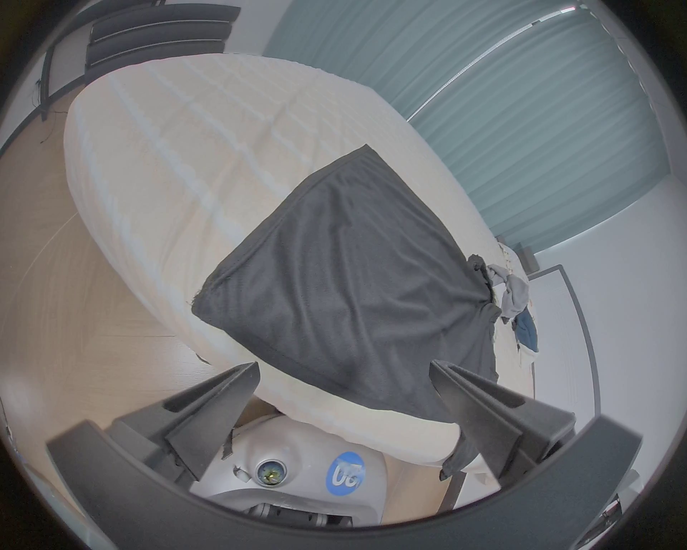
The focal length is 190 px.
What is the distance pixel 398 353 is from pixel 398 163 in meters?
0.458

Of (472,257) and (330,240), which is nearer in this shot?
(330,240)

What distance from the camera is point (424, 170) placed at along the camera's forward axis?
578 millimetres

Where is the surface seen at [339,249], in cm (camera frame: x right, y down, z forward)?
(-0.3, -2.8, 20.0)

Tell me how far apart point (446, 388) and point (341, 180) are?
267 mm

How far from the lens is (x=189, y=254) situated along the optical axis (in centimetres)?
11.9

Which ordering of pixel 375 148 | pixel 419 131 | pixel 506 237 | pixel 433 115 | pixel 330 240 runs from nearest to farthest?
pixel 330 240, pixel 375 148, pixel 433 115, pixel 419 131, pixel 506 237

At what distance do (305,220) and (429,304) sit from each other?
0.210 metres

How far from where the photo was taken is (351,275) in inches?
7.68

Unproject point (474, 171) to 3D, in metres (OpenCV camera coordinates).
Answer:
(1.076, -0.840, 1.186)

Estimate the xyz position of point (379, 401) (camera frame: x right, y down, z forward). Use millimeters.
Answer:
(38, 127, 163)

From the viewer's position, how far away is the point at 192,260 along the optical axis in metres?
0.119

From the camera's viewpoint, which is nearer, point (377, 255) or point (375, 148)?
point (377, 255)

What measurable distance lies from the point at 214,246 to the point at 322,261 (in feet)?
0.321

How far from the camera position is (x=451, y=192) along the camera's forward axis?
714 millimetres

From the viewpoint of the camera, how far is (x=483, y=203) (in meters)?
1.330

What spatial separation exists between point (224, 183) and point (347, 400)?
9.34 inches

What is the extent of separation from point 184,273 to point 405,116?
5.647ft

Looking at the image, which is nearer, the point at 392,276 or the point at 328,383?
the point at 328,383

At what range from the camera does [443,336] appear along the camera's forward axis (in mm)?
256

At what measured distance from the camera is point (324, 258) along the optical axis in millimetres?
184

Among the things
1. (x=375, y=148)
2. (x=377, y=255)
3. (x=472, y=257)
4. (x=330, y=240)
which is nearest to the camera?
(x=330, y=240)

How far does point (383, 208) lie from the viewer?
284 mm
